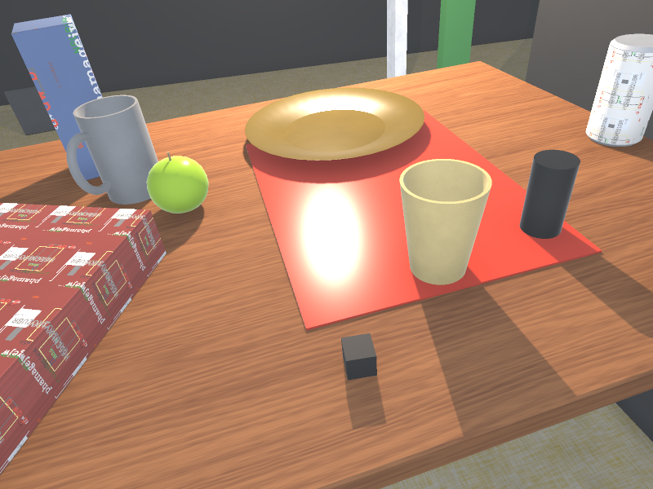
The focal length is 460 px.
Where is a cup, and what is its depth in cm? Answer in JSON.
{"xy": [442, 222], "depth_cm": 36.4}
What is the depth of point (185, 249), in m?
0.493
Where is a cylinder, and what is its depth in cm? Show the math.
Position in the image: (548, 193)
Opposite edges: (537, 237), (559, 150)
Apparent size = sqrt((559 - 537)^2 + (237 - 150)^2) = 90 px
True size: about 8.5 cm
Distance from the camera = focal length * true size / apparent size = 460 * 8.5 / 90 = 43.4 cm
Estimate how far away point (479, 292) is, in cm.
40.7
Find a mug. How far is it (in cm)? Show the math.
Position in the image: (114, 148)
Opposite edges: (68, 167), (150, 139)
Apparent size = sqrt((150 - 68)^2 + (167 - 139)^2) = 87 px
True size: about 9.6 cm
Distance from the camera = focal length * true size / apparent size = 460 * 9.6 / 87 = 50.8 cm
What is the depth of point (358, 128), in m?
0.690
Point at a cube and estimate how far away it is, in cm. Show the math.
Position in the image: (359, 356)
Opposite edges: (356, 335), (363, 377)
Apparent size = sqrt((363 - 356)^2 + (377 - 335)^2) = 43 px
True size: about 3.2 cm
Distance from the camera = focal length * true size / apparent size = 460 * 3.2 / 43 = 34.2 cm
